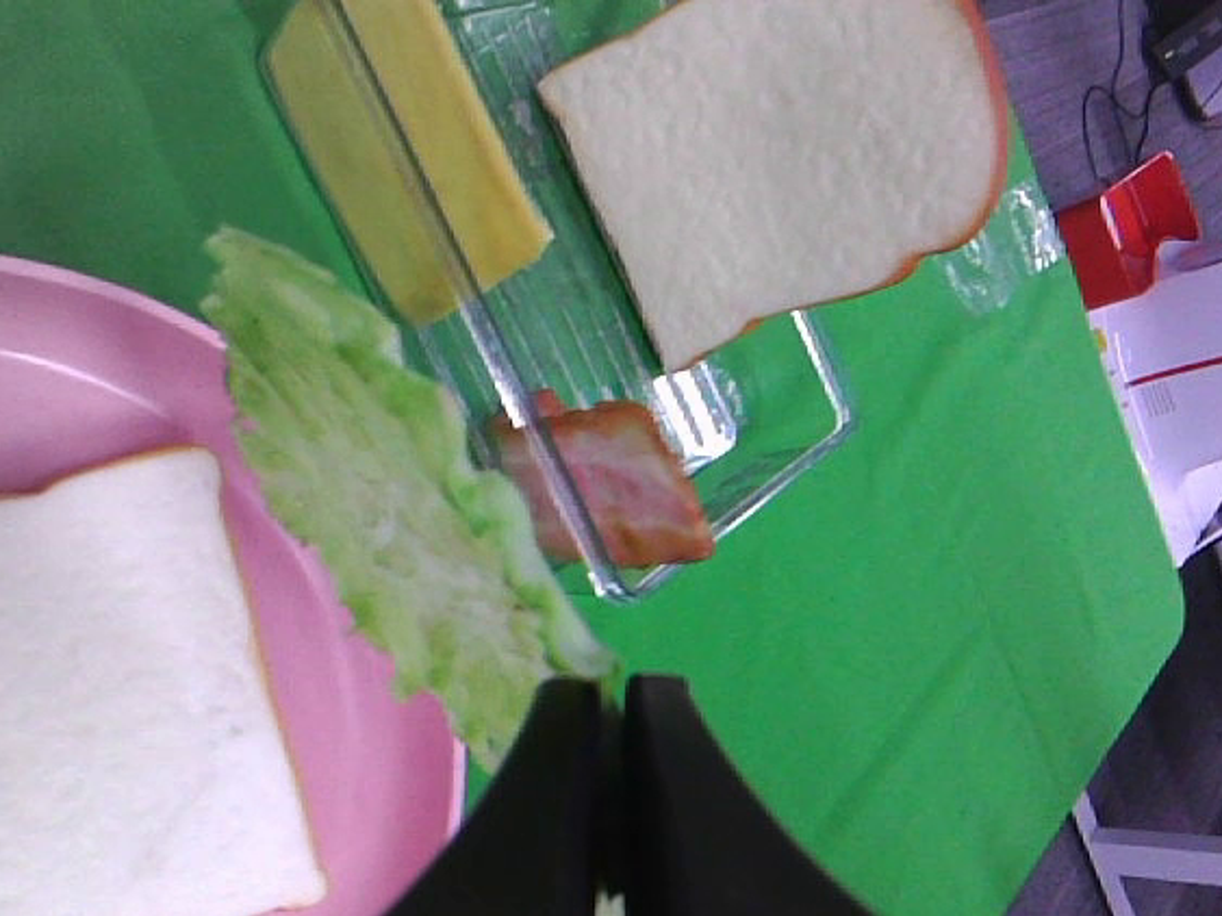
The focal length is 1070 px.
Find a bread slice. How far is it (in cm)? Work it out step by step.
Position in the image: (773, 153)
Endpoints: (599, 218), (994, 59)
Size in pixels = sqrt((994 - 599)^2 + (218 - 59)^2) = 426 px
Physical size: about 13.4 cm
Distance from the camera = focal length * physical size / size in pixels = 1070 * 13.4 / 426 = 33.7 cm
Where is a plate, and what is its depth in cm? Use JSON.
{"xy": [51, 370], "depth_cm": 23.8}
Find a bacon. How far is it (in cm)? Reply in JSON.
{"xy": [639, 498], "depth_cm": 26.1}
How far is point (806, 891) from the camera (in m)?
0.076
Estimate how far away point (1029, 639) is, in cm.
52.2
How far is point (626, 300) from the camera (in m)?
0.382
